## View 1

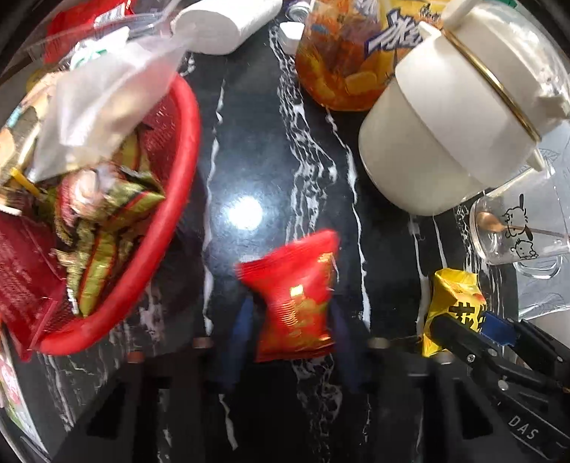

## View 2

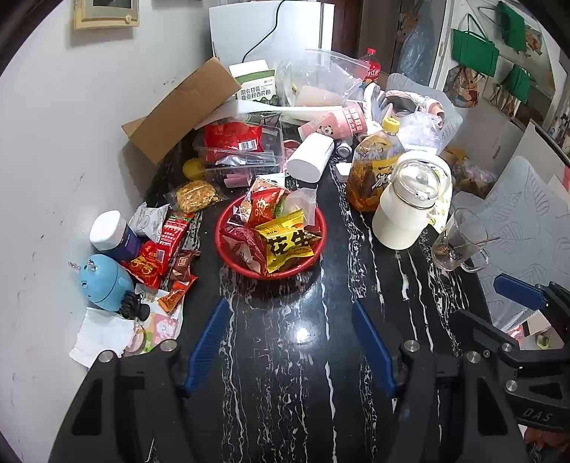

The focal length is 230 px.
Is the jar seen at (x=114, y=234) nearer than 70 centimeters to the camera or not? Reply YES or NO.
YES.
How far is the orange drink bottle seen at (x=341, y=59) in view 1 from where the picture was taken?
12 centimeters.
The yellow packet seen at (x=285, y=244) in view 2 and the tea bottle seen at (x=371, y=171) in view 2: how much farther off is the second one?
7 centimeters.
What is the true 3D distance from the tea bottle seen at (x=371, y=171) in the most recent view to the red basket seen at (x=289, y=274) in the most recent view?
23 centimeters.
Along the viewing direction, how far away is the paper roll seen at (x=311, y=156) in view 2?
49 centimeters.
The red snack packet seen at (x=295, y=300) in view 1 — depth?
10 centimeters.
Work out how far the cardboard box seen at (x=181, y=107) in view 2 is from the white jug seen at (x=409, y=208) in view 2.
43 centimeters.
